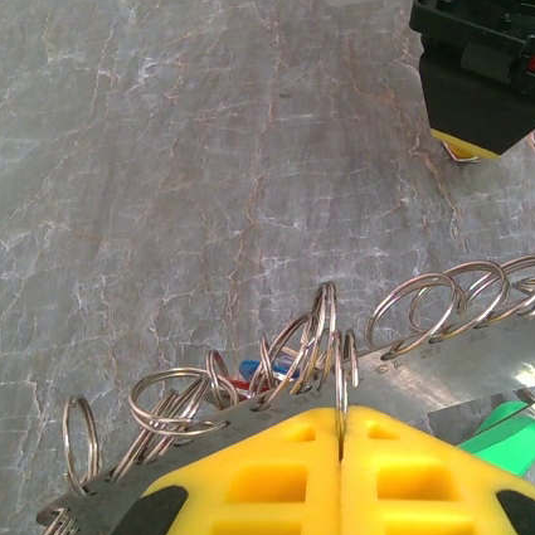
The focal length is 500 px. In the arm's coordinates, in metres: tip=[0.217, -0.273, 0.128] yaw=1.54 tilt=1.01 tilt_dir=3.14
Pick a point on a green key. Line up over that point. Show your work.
Green key: at (506, 432)
Going straight down, the gripper lands at: (355, 497)
Error right in the picture ≈ 0.056 m
Error up in the picture ≈ 0.020 m
Picture right, in the arm's axes = (cos(yaw), sin(yaw)) = (cos(1.54), sin(1.54)) = (0.031, 1.000)
Picture up, in the arm's axes = (-sin(yaw), cos(yaw)) = (-1.000, 0.031)
Move = error right × picture right + error up × picture up = 0.056 × (0.031, 1.000) + 0.020 × (-1.000, 0.031) = (-0.018, 0.057) m
Target = tip + move = (0.217, -0.273) + (-0.018, 0.057) = (0.199, -0.216) m
Length of the move = √((-0.018)² + 0.057²) = 0.060 m
Lined up already (within 0.02 m)? 0.060 ≥ 0.02, so no
